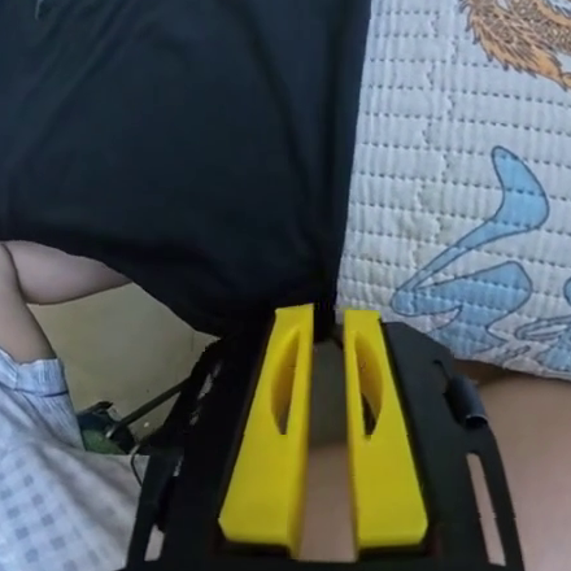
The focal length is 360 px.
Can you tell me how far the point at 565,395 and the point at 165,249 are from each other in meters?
0.254

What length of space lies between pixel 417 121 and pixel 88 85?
0.246 metres

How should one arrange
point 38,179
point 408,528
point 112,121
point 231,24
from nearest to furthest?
point 408,528
point 231,24
point 112,121
point 38,179

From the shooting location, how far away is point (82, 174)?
260 mm

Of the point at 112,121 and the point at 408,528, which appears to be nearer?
the point at 408,528

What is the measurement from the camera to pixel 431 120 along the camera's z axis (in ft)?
0.470

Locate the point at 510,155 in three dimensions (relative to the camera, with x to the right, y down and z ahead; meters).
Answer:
(0.092, -0.057, 0.129)

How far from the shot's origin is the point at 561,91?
0.114 metres

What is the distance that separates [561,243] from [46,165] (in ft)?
1.224

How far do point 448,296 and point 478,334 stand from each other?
0.028 metres

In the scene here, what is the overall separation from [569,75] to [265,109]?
0.145 m

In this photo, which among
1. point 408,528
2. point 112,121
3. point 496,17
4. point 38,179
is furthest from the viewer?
point 38,179

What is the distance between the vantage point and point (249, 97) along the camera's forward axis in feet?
0.596

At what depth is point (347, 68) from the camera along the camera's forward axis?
15.5 cm

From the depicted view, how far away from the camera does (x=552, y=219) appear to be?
4.91 inches

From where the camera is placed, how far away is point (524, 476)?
0.386 feet

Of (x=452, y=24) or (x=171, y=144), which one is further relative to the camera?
(x=171, y=144)

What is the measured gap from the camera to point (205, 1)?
0.185 meters

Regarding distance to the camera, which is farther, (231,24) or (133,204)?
(133,204)

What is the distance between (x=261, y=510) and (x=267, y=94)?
0.600ft

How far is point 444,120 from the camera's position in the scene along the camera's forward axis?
0.461 feet

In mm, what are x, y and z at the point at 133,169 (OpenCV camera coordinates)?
(-104, -79, 232)

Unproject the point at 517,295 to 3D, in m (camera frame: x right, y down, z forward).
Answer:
(0.103, 0.003, 0.142)
